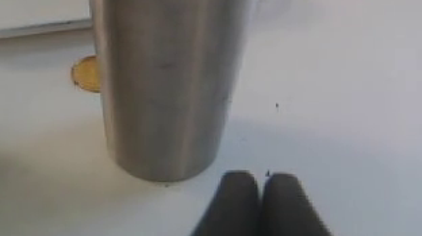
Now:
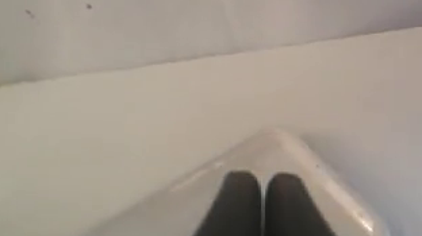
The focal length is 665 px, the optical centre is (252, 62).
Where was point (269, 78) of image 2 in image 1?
out of view
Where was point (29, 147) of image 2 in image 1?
out of view
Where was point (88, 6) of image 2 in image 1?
out of view
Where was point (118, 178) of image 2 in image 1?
out of view
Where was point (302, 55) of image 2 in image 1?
out of view
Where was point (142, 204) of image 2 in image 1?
out of view
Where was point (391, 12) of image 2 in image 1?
out of view
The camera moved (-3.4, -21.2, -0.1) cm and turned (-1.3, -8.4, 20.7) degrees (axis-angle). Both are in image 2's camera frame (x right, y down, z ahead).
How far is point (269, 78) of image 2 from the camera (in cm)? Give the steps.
Match in image 1: out of view, so can't triangulate
Depth by eye ≈ 70.2 cm
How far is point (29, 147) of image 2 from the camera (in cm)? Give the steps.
Match in image 1: out of view, so can't triangulate
Depth by eye ≈ 71.4 cm
